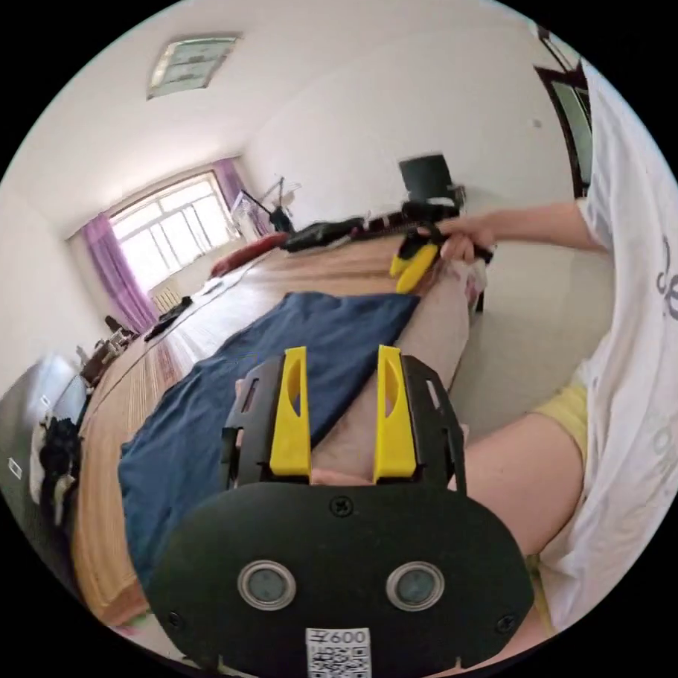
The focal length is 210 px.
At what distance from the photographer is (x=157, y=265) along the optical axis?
323.8 cm

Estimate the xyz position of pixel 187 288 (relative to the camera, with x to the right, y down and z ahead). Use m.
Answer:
(-3.237, -1.104, 3.752)

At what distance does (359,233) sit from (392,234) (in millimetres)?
234

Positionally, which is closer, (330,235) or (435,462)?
(435,462)

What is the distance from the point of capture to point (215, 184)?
3636 millimetres

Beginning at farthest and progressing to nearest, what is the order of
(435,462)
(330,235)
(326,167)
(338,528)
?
(326,167), (330,235), (435,462), (338,528)

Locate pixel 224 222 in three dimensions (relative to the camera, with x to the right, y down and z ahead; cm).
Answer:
(-268.7, -276.6, 410.9)

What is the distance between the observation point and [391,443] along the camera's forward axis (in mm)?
70

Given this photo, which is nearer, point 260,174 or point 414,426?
point 414,426

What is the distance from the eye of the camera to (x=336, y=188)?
3090mm

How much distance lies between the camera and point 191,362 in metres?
0.709

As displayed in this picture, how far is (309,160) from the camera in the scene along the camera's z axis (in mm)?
2917

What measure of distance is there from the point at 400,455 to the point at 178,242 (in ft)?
17.404

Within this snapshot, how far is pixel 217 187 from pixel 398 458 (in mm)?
5803

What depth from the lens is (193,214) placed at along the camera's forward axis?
11.710ft

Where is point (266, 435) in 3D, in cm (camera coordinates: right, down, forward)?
(-2.8, 3.6, 7.2)

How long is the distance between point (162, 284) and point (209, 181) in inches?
103.89

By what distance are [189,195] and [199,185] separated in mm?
342

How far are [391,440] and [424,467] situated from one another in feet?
0.052

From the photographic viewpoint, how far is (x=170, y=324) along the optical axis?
54.25 inches

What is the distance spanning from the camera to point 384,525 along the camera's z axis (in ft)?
0.133

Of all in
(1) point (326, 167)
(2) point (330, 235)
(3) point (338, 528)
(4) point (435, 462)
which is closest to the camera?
(3) point (338, 528)

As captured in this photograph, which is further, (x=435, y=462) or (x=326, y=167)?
(x=326, y=167)
